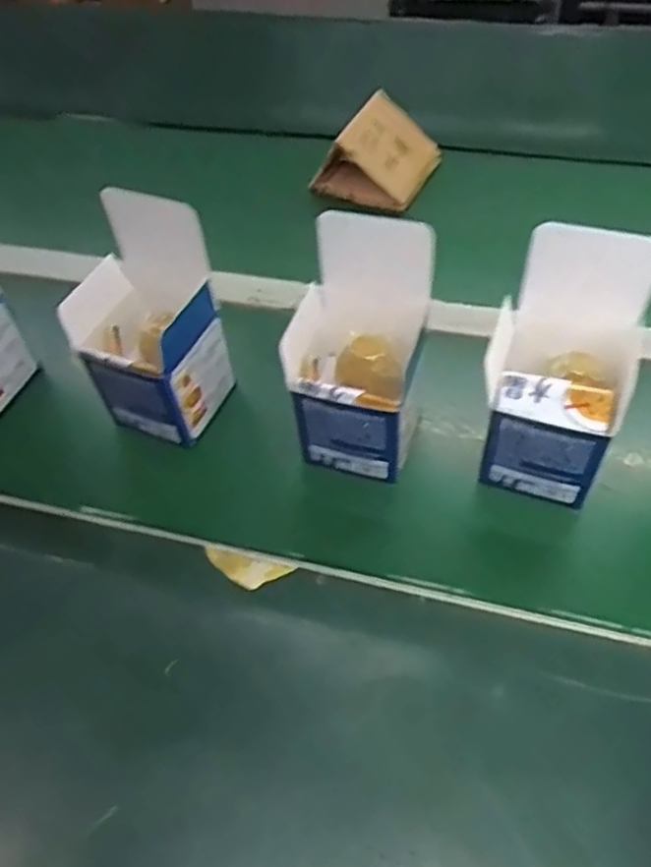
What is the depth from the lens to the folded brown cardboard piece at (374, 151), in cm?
76.2
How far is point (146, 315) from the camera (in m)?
0.49
